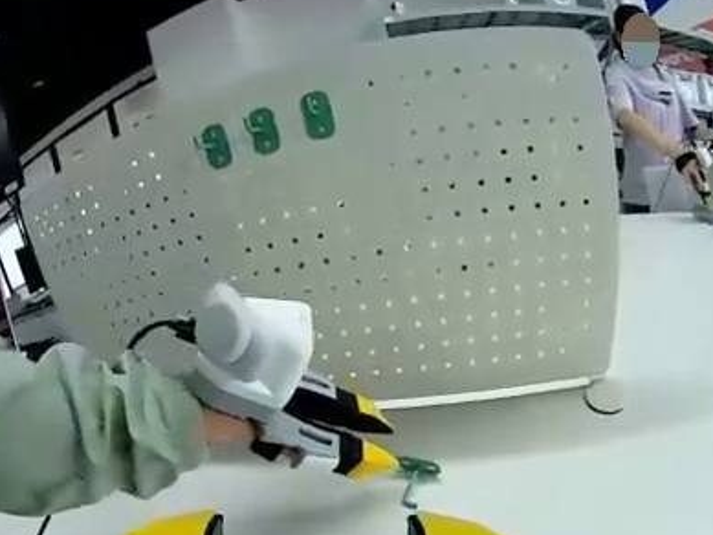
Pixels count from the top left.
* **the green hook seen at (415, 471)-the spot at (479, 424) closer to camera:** green hook seen at (415, 471)
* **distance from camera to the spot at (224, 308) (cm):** 20.2
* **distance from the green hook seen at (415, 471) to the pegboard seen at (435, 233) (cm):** 21.7
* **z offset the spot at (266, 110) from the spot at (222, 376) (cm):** 12.1
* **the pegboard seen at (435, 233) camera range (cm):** 35.2
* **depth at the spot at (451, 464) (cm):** 31.6
